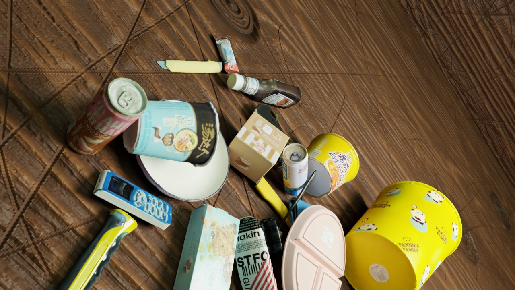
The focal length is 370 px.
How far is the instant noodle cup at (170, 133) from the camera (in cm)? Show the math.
Opposite edges: (122, 132), (219, 132)
Real span parallel to the image plane ≈ 14.8 cm
Span in pixels = 219 - 122 = 97 px
Distance from the camera = focal length * real span / span in pixels = 370 * 14.8 / 97 = 56.5 cm
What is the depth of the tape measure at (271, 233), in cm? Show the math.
Opposite edges: (266, 218), (277, 252)
Real span parallel to the image plane ≈ 6.9 cm
Span in pixels = sqrt((277 - 266)^2 + (252 - 218)^2) = 36 px
Distance from the camera = focal length * real span / span in pixels = 370 * 6.9 / 36 = 70.9 cm
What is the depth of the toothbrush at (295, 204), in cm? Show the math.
Opposite edges: (314, 170), (278, 233)
Real span parallel to the image plane ≈ 15.4 cm
Span in pixels = sqrt((314 - 278)^2 + (233 - 170)^2) = 73 px
Distance from the camera = focal length * real span / span in pixels = 370 * 15.4 / 73 = 78.1 cm
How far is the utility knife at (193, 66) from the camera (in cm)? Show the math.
Opposite edges: (158, 64), (222, 66)
Real span parallel to the image plane ≈ 13.5 cm
Span in pixels = sqrt((222 - 158)^2 + (66 - 64)^2) = 64 px
Distance from the camera = focal length * real span / span in pixels = 370 * 13.5 / 64 = 78.0 cm
